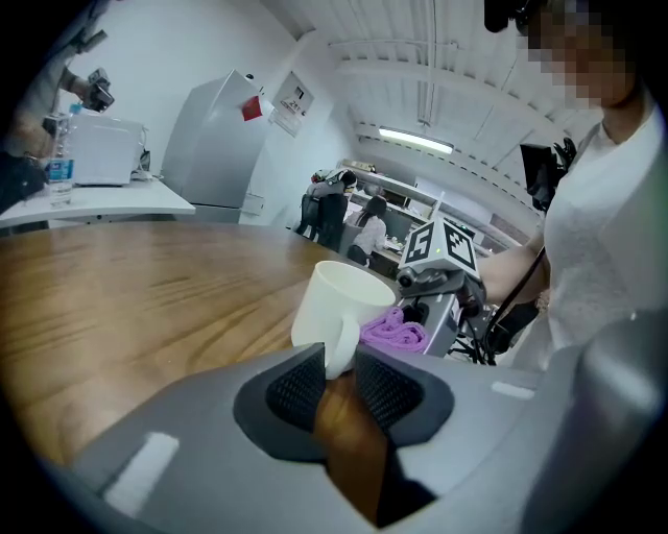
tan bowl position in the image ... not in the image
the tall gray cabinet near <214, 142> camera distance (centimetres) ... 70
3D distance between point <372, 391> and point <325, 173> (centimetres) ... 146
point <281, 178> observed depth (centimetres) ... 191
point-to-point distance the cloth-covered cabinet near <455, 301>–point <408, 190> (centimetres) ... not in frame
